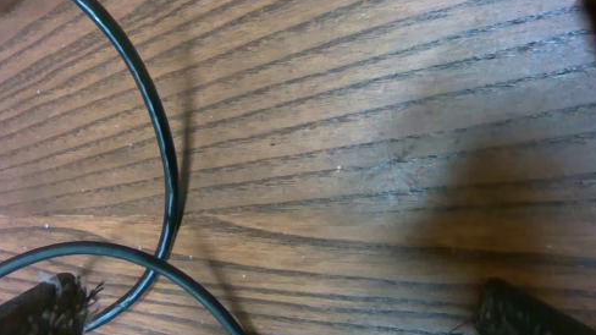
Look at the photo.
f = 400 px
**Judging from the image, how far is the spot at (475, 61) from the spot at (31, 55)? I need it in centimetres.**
18.0

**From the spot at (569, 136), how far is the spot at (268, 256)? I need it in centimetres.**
8.7

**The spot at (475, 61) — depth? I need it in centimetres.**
9.9

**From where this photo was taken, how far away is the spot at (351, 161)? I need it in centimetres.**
11.3

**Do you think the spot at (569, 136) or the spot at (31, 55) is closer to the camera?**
spot at (569, 136)

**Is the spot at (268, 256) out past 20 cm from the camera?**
no

